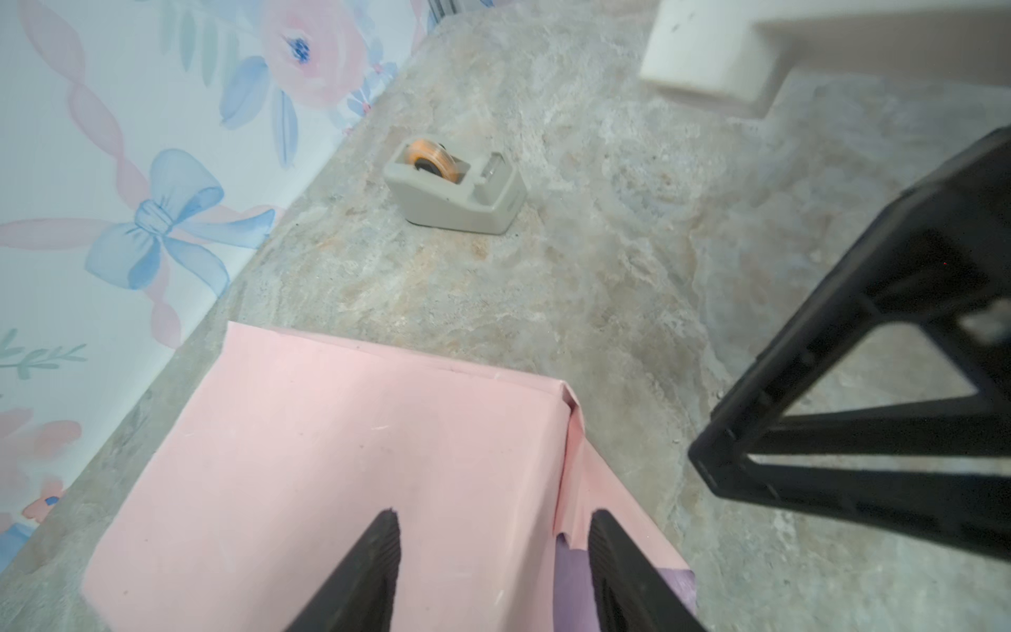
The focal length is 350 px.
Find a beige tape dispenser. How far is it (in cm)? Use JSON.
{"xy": [454, 187], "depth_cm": 28.9}
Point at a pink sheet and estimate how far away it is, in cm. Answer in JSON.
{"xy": [324, 428], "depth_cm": 16.6}
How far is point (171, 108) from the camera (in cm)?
36.2
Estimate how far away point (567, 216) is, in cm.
28.3
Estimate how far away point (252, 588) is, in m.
0.14
